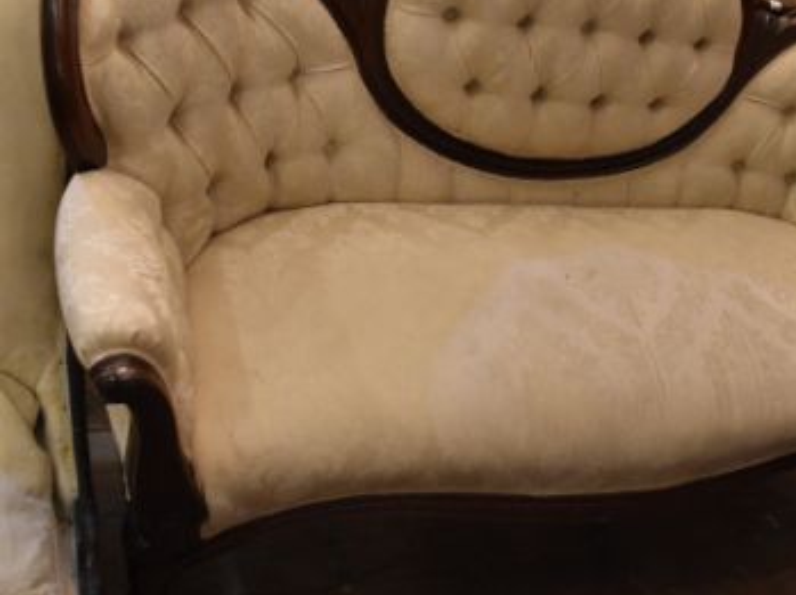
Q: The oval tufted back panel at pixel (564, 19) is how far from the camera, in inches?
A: Somewhere near 100.1 inches.
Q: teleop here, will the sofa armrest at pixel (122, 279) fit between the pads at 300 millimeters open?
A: Yes
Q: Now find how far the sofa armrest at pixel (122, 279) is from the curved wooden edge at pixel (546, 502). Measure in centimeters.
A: Roughly 74.1 centimeters.
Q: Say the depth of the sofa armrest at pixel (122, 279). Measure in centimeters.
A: It's roughly 197.7 centimeters from the lens.
